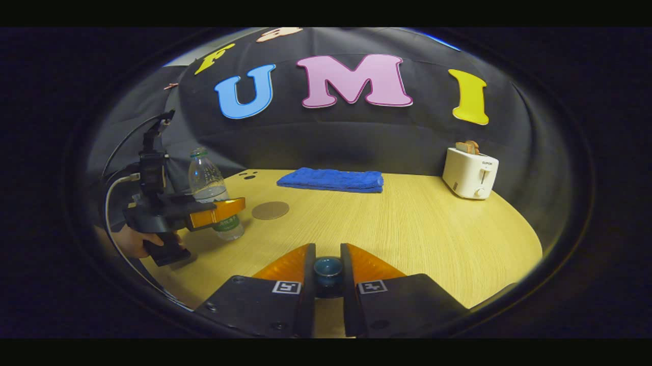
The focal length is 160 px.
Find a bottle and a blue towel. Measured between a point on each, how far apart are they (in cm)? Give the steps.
Bottle: at (205, 176), depth ≈ 22.0 cm
Blue towel: at (327, 179), depth ≈ 56.8 cm
Difference across the image ≈ 20.9 cm
Depth difference = 56.8 − 22.0 = 34.8 cm
Distance = √(difference across the image² + depth difference²) = √(20.9² + 34.8²) = 40.6 cm
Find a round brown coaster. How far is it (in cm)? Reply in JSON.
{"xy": [270, 210], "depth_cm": 42.5}
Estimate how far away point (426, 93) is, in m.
0.408
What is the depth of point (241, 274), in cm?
21.1
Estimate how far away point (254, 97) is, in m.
0.532
